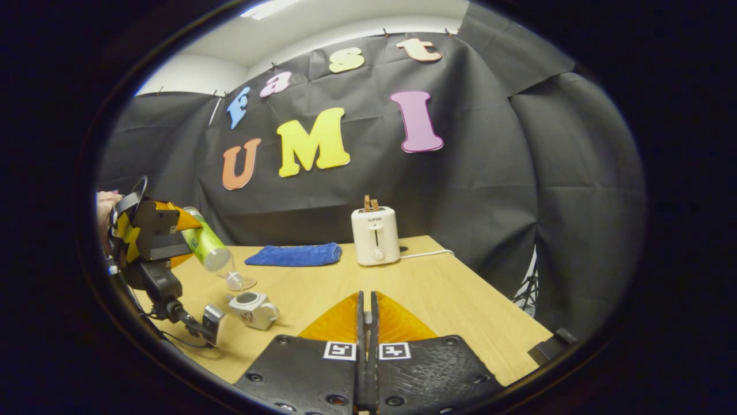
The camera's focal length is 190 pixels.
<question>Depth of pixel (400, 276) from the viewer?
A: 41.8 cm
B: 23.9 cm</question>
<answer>A</answer>
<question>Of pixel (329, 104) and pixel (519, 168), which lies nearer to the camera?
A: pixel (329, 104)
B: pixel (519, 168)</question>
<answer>B</answer>
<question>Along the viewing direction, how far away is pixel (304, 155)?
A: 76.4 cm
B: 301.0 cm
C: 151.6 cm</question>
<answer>A</answer>
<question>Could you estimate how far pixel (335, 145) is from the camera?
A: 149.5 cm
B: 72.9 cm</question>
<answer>B</answer>
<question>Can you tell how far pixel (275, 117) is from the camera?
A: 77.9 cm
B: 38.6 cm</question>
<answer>A</answer>
